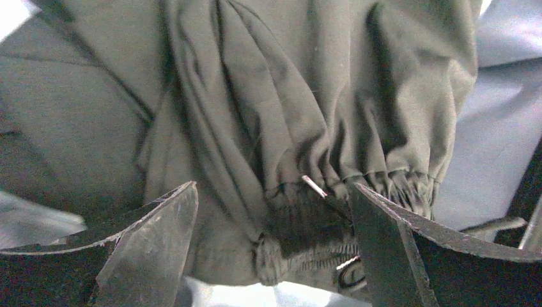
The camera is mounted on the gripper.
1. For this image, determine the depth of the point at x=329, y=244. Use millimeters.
roughly 154 mm
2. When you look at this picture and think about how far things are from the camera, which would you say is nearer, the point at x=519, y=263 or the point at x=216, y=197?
the point at x=519, y=263
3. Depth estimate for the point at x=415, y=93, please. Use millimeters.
roughly 178 mm
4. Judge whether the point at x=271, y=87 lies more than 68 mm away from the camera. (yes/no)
yes
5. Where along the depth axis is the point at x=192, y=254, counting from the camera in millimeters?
roughly 187 mm
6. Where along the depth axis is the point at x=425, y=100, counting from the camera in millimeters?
roughly 178 mm
